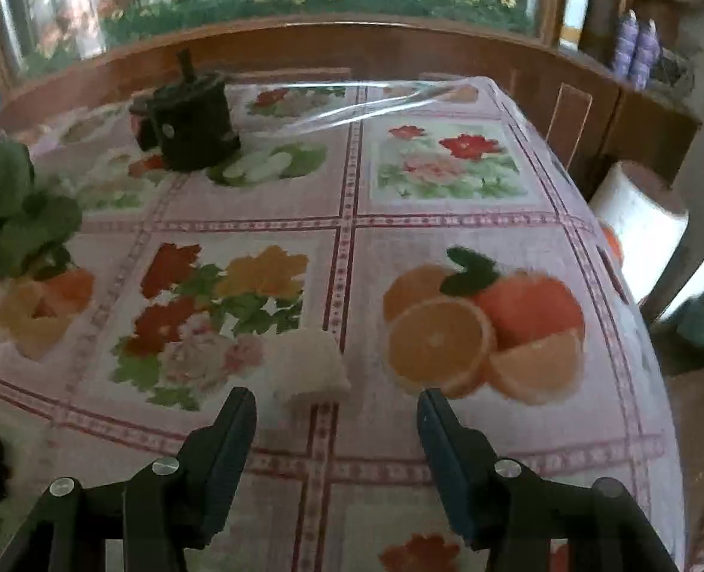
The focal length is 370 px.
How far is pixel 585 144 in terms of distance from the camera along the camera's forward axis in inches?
35.10

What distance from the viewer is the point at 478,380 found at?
12.8 cm

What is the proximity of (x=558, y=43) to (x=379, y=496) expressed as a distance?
46.75 inches

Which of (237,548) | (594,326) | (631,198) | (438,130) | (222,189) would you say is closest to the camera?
(237,548)

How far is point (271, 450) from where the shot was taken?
0.386ft

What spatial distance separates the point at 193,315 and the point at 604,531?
0.552 feet

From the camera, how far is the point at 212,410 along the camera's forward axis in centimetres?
12.8

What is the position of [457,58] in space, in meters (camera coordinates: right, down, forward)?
(0.290, -0.611, 0.826)

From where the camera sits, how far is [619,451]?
0.326 ft

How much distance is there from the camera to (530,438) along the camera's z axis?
0.110 meters

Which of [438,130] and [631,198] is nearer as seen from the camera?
[438,130]

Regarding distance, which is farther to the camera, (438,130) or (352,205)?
(438,130)

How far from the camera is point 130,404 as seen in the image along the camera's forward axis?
12.7 cm

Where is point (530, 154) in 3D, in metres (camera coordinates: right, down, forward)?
(0.122, -0.090, 0.220)

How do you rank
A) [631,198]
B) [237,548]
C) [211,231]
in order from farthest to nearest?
[631,198]
[211,231]
[237,548]

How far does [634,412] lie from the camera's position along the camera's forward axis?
10.7cm

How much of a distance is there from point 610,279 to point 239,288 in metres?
0.184

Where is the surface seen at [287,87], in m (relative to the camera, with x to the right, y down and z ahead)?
(-0.061, -0.194, 0.318)

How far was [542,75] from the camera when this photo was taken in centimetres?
81.5

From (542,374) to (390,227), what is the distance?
101 mm

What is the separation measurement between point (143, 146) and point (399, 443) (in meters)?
0.295

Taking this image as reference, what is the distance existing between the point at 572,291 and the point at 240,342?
0.149 m

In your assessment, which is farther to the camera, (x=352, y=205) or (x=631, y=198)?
(x=631, y=198)
